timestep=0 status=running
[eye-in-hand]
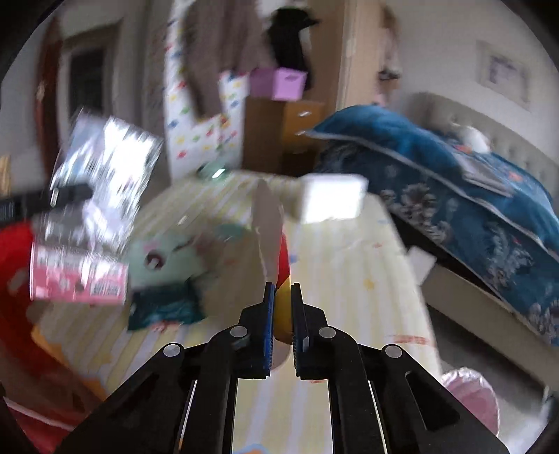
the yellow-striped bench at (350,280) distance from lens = 9.0 in
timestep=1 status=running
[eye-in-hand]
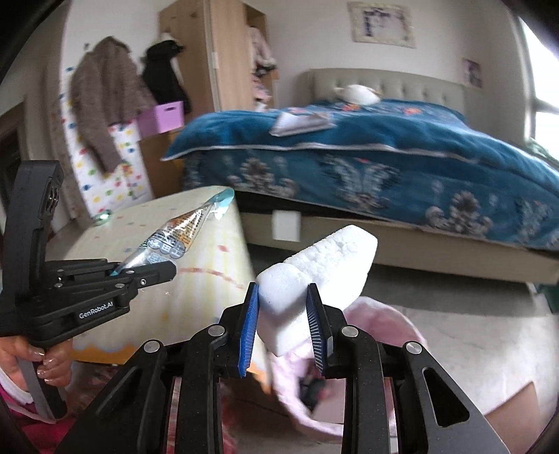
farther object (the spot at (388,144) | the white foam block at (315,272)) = the spot at (388,144)
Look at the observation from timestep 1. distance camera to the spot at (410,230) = 21.2 in
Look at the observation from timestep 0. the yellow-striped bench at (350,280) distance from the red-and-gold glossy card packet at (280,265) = 5.2 in
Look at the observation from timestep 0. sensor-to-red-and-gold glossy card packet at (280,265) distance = 5.0 in
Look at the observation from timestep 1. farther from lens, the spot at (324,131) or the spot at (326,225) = the spot at (326,225)
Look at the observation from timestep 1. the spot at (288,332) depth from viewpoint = 5.0 in
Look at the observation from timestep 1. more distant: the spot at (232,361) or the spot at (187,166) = the spot at (187,166)
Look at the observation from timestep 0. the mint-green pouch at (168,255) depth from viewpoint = 8.2 in
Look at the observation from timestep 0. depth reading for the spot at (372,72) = 52.7 in
